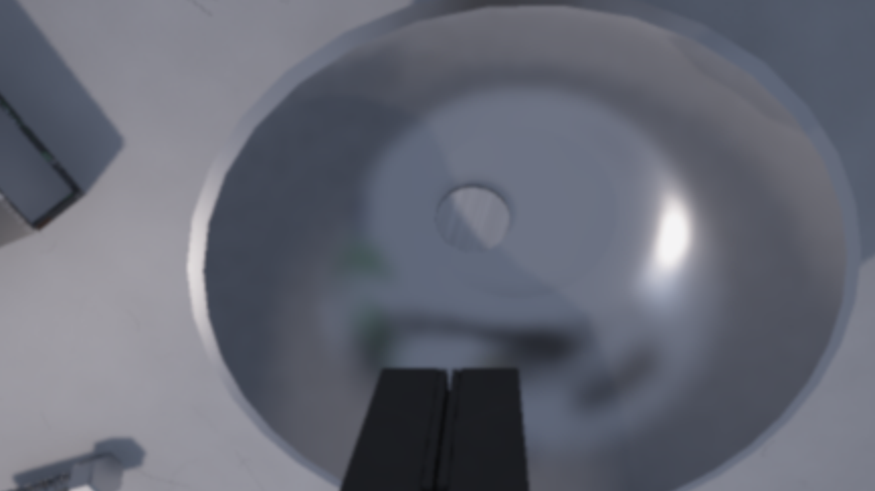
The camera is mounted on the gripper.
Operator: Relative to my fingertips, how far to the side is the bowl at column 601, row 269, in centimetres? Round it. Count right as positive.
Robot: +4
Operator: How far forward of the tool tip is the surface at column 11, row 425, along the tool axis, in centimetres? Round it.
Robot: 10
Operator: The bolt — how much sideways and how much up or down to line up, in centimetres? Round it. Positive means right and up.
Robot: (-15, -12)
